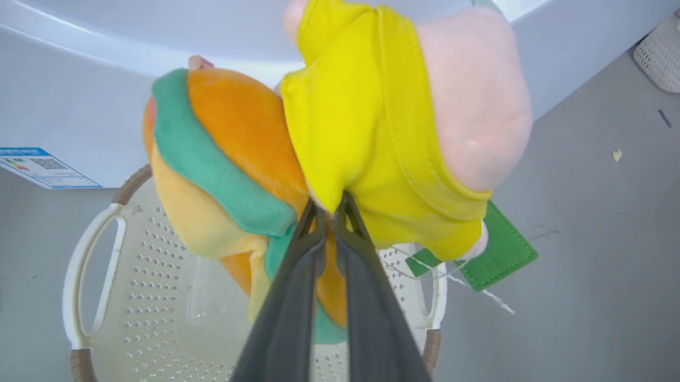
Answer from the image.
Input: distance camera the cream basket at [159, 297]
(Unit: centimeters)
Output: About 29.1 centimeters
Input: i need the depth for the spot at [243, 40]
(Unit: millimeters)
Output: About 195 millimeters
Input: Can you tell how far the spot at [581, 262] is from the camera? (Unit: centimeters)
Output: About 46.9 centimeters
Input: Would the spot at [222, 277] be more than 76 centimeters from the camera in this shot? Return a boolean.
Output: False
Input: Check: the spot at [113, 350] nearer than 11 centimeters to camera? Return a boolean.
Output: False
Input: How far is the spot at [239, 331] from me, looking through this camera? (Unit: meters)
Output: About 0.331 meters
